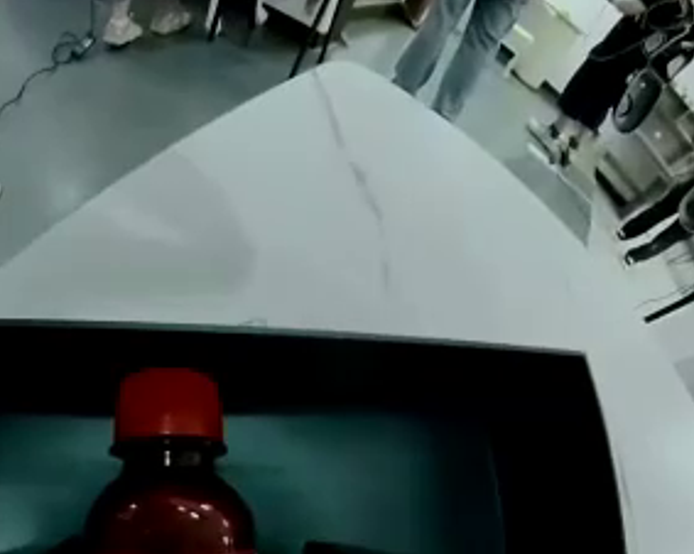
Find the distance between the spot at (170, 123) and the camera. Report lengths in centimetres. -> around 131 cm
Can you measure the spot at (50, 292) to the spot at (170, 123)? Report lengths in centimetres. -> around 143 cm
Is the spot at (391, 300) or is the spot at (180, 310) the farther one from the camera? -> the spot at (391, 300)
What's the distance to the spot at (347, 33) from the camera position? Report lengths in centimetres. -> around 249 cm
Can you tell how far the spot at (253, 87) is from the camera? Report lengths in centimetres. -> around 166 cm
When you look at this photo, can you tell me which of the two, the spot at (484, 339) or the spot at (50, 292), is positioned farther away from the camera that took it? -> the spot at (484, 339)
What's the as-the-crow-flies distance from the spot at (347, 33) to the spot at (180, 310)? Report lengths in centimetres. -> around 287 cm
